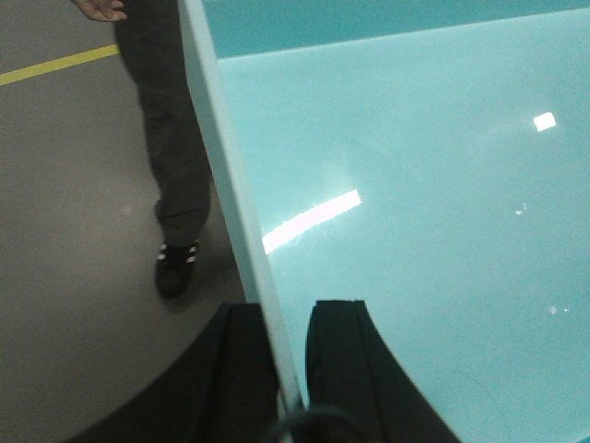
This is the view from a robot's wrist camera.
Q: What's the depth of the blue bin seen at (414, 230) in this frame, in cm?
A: ~21.9 centimeters
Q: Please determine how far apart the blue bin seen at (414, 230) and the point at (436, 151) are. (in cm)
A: ~4.2 centimeters
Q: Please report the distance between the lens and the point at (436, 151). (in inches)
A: ~9.0 inches
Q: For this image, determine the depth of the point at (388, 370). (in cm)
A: ~8.4 centimeters
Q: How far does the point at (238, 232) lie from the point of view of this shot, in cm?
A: ~13.6 centimeters
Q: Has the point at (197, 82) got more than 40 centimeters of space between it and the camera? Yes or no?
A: no
